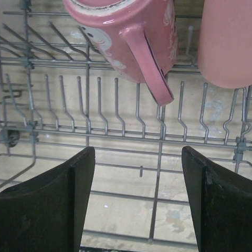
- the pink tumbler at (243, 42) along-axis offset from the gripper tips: 88 millimeters
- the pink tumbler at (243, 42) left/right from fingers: right 92 millimeters
